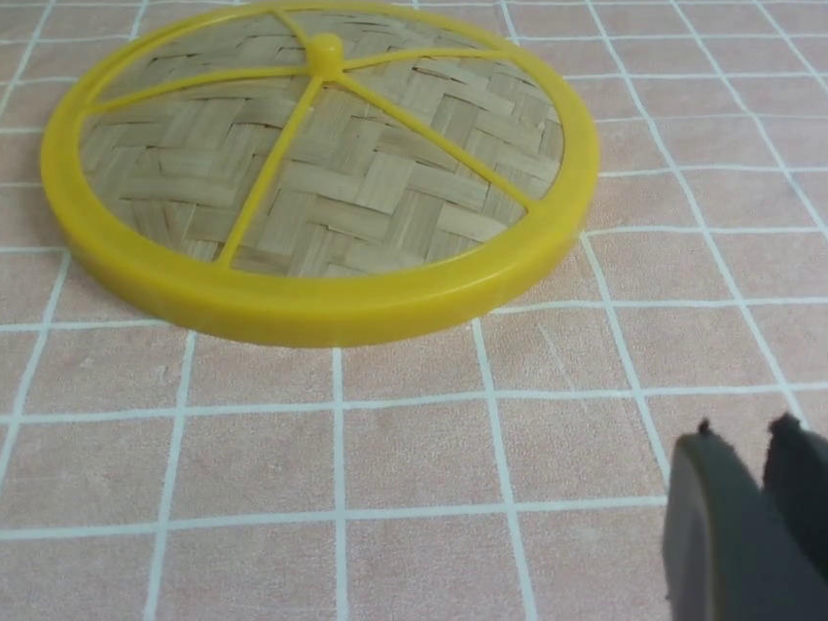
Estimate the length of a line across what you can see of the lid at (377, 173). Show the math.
Physical span ≈ 20.9 cm
Endpoints: (43, 173), (594, 173)
Apparent span = 594 − 43 = 551 px
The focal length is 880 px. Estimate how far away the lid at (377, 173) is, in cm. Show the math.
Distance = focal length × physical span ÷ apparent span = 880 × 20.9 ÷ 551 = 33.4 cm
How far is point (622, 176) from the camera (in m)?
0.370
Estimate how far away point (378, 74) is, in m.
0.356
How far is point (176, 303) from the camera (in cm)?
29.2
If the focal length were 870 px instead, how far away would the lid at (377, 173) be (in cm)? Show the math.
Distance = focal length × physical span ÷ apparent span = 870 × 20.9 ÷ 551 = 33.0 cm
